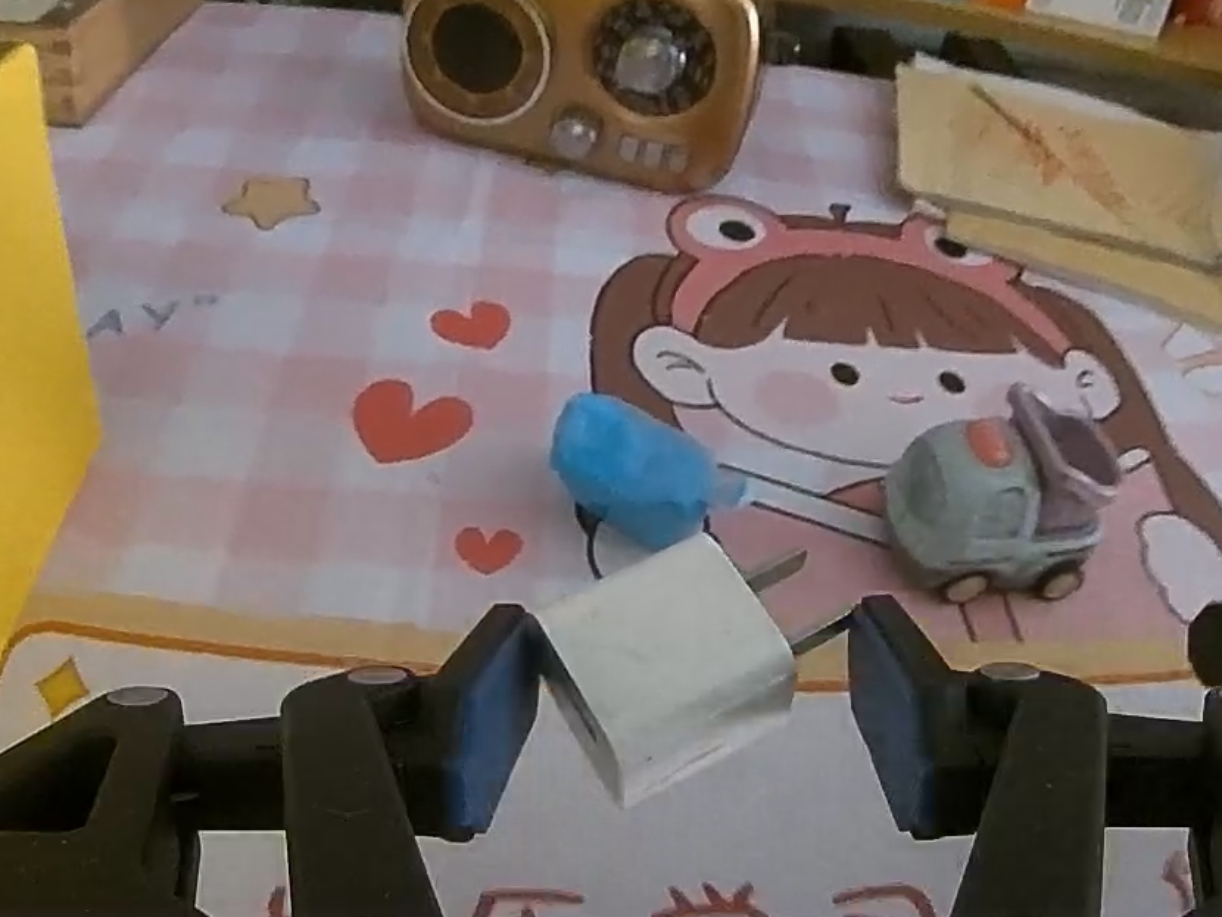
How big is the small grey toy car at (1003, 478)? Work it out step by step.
Real size ≈ 5.8 cm
Edge pixels: (955, 603), (1036, 396)
Size in pixels = sqrt((1036 - 955)^2 + (603 - 396)^2) = 222 px
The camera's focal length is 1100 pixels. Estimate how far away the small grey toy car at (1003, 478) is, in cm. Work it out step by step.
Depth = focal length * real size / size in pixels = 1100 * 5.8 / 222 = 28.7 cm
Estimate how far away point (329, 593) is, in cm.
25.1
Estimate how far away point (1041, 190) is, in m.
0.458
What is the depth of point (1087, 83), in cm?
57.7
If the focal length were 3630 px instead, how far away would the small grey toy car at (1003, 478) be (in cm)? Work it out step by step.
Depth = focal length * real size / size in pixels = 3630 * 5.8 / 222 = 94.8 cm
